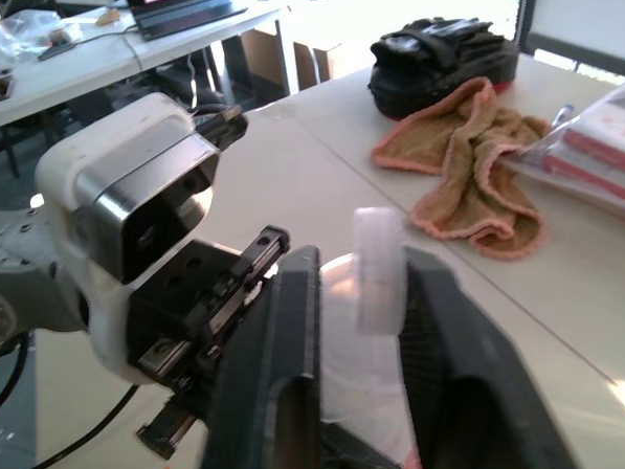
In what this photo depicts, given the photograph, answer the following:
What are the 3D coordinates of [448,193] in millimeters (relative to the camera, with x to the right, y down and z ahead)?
(144, -44, 437)

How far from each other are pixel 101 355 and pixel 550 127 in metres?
0.53

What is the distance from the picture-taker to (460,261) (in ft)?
1.28

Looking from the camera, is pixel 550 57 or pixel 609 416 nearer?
pixel 609 416

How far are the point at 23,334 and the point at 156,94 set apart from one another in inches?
6.53

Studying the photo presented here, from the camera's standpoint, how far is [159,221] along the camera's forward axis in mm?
123

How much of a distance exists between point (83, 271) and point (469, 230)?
343 mm

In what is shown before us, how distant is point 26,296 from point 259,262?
11.1 centimetres

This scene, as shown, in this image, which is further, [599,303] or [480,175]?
[480,175]

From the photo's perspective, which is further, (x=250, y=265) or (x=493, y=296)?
(x=493, y=296)

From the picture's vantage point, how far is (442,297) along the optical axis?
0.233 ft

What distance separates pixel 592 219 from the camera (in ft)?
1.31

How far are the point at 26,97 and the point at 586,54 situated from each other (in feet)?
4.28

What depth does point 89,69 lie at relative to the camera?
3.707 ft

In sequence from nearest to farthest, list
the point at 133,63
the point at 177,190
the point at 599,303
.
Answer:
the point at 177,190 → the point at 599,303 → the point at 133,63

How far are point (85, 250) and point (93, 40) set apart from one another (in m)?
1.51

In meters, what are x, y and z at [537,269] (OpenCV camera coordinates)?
(0.203, 0.032, 0.368)

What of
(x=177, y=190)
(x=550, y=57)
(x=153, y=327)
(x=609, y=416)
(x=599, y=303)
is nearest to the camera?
(x=177, y=190)

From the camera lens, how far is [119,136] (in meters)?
0.12

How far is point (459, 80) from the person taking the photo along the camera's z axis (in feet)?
1.82

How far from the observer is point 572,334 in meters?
0.32

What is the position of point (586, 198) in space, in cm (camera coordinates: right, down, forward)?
(26.8, -3.5, 39.8)

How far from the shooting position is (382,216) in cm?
9.3
